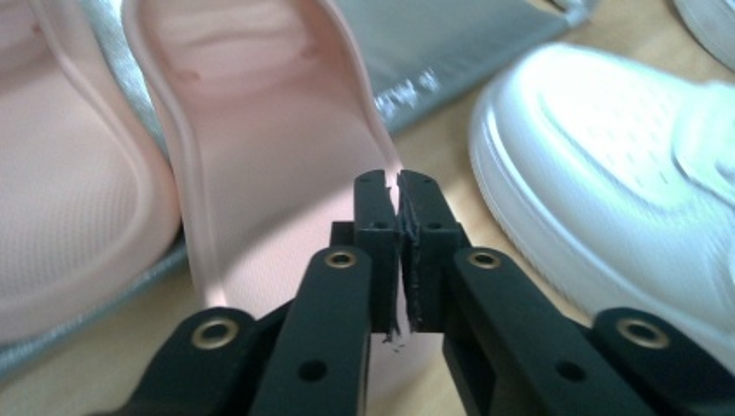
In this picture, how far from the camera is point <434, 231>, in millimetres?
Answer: 77 mm
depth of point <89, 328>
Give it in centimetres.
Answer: 15.0 cm
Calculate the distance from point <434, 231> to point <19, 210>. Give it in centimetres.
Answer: 15.3 cm
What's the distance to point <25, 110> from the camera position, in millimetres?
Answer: 165 mm
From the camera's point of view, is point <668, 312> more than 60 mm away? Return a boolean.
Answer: true
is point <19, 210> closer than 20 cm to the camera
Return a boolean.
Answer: true
